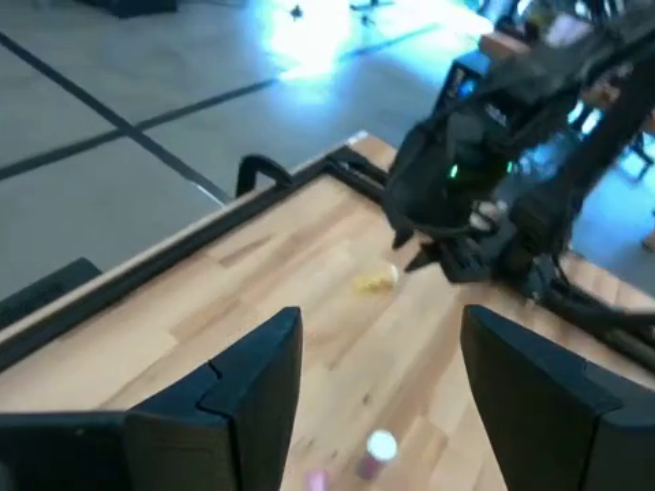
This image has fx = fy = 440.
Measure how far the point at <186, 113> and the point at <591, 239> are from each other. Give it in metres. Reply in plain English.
That's roughly 2.34 metres.
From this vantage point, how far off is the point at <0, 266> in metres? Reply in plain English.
Estimated at 1.48 metres.
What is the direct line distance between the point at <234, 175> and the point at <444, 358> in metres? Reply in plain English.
About 1.69 metres apart.
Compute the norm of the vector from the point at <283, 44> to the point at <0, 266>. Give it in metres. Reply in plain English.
I'd say 2.52 metres.
